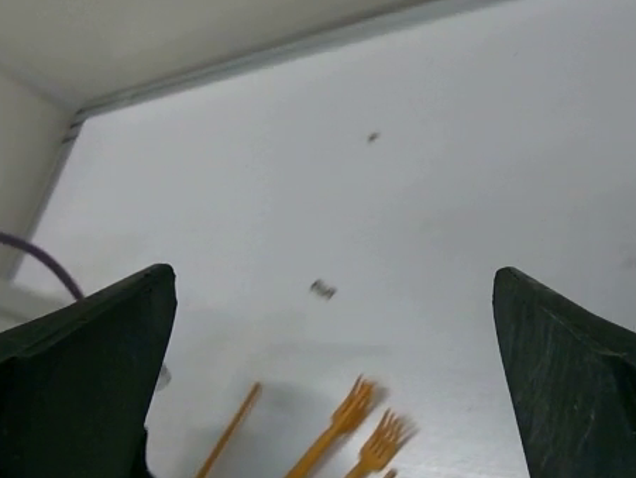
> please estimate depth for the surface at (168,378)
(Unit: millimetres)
582mm.
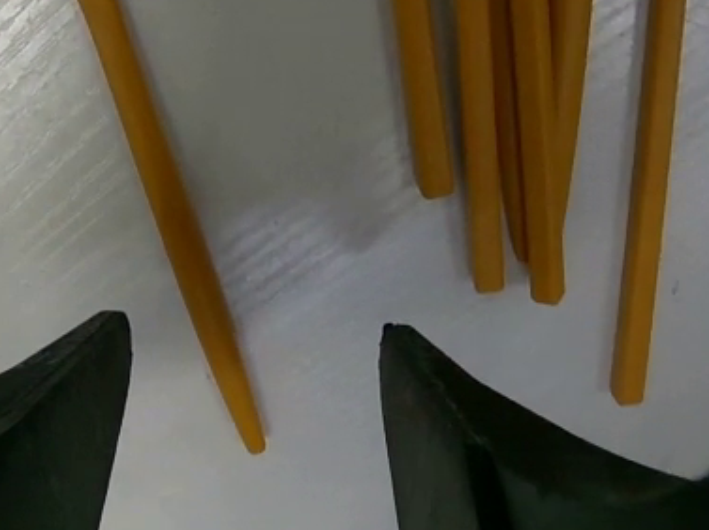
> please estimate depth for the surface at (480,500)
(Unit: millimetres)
75mm.
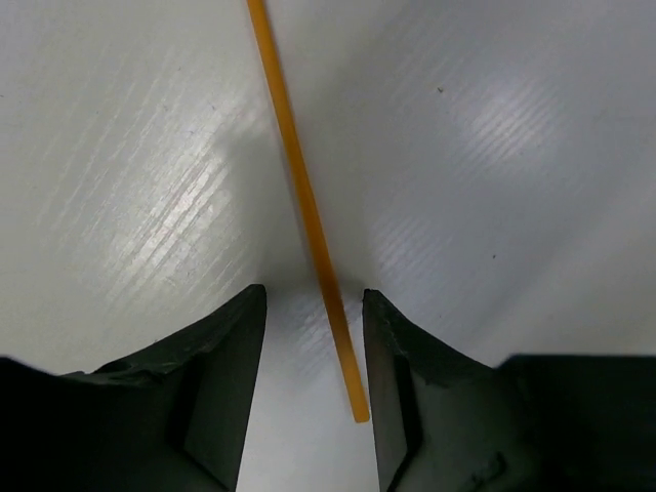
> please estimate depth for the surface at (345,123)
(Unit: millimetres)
131mm.
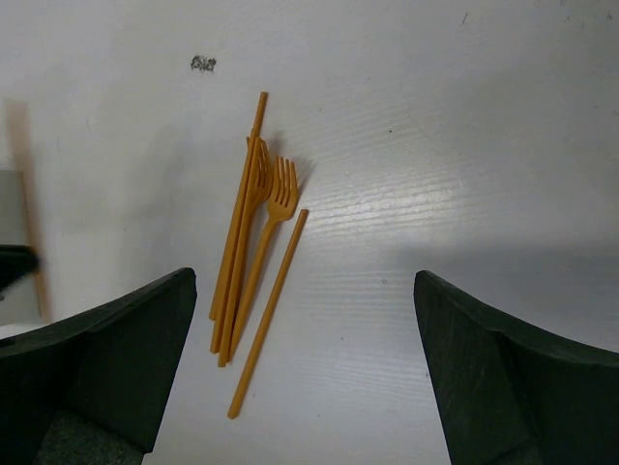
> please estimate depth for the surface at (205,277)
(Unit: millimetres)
324mm.
